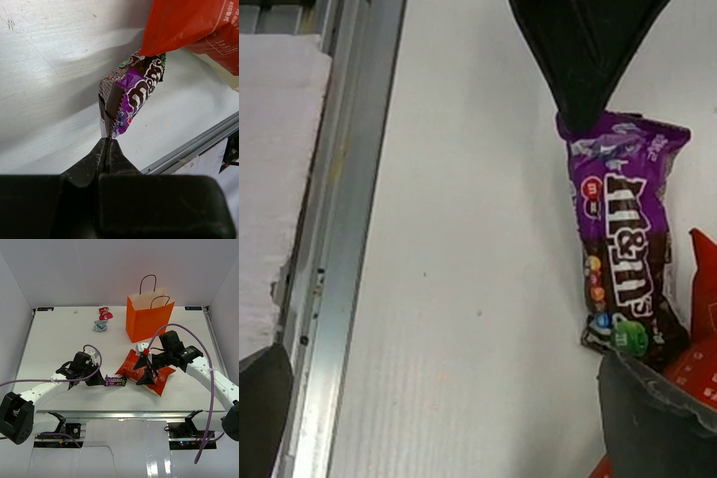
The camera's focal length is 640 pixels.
Depth reading at the packet at (621, 236)? Roughly 30.6 cm
Given point (580, 474) and point (424, 40), return the one farther from the camera. Point (424, 40)
Estimate the distance between the camera and point (709, 108). Roughly 37.0 cm
Does point (556, 343) lie beyond 20 cm of the camera? Answer yes or no. Yes
